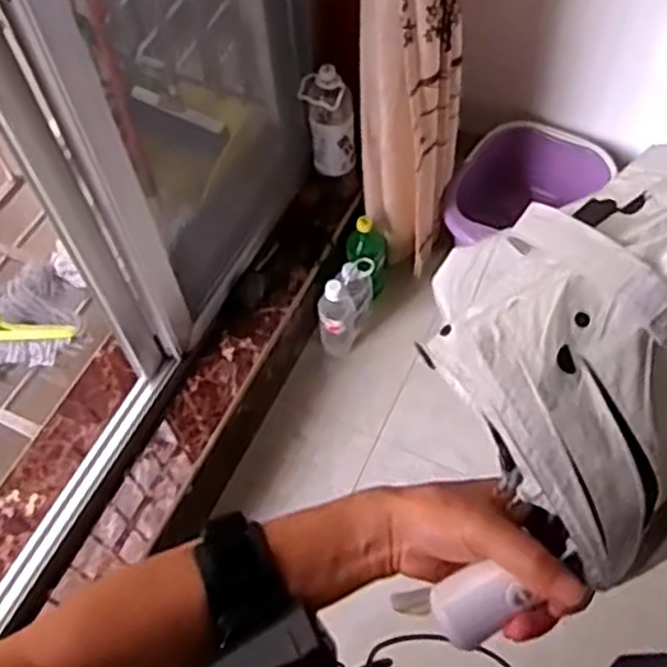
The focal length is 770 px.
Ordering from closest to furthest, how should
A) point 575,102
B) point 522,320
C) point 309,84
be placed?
point 522,320
point 309,84
point 575,102

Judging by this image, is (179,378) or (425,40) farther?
(179,378)

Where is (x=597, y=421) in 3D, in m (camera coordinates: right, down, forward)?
(0.114, 0.038, 0.327)

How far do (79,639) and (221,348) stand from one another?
3.533ft

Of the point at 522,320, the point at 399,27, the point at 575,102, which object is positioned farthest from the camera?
the point at 575,102

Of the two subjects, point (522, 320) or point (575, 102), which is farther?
point (575, 102)

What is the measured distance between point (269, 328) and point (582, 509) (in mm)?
1158

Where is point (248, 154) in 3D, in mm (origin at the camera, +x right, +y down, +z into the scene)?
(-184, -386, 1650)

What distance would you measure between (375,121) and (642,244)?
1.113 m

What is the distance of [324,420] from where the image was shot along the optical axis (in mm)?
1632

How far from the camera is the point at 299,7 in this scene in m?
1.342

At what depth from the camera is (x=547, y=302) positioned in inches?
13.24

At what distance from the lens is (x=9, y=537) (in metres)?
1.297

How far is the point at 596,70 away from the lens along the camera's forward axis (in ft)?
5.071

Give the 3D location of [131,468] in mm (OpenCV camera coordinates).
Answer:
(-345, 231, 1346)

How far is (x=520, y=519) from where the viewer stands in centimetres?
38.9

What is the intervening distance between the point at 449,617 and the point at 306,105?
1.227 metres

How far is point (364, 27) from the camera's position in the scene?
1.239m

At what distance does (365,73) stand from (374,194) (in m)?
0.273

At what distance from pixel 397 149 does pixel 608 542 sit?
1.149 meters

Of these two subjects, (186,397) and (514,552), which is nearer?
(514,552)

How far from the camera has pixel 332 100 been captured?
4.569ft

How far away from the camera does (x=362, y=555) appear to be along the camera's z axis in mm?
405
